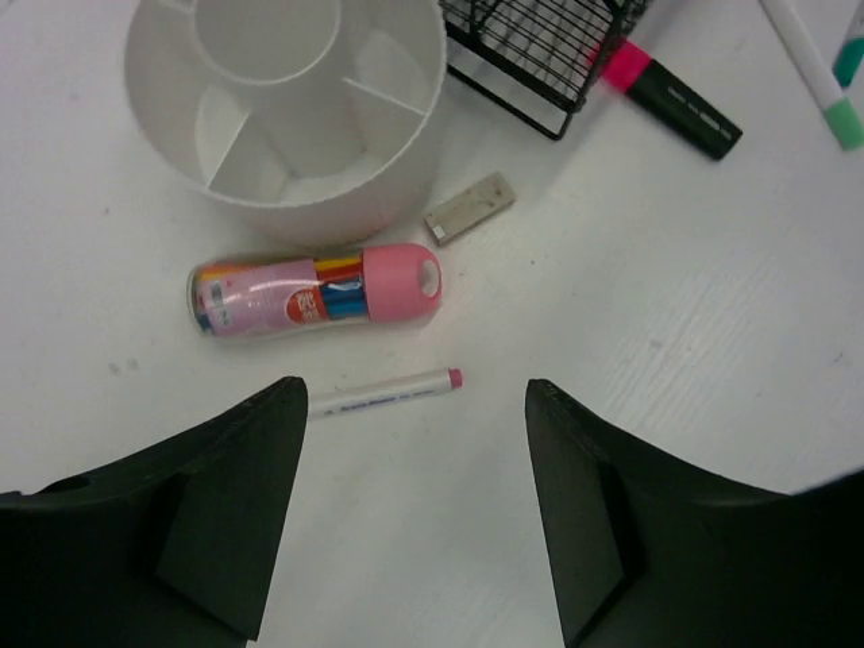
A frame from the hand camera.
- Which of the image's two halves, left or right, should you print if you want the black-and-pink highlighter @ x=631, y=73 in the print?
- right
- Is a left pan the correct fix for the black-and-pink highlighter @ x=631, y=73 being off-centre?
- no
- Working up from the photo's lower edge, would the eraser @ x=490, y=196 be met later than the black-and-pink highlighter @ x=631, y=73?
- no
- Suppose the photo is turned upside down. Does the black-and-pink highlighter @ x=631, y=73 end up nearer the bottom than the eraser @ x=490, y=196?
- yes
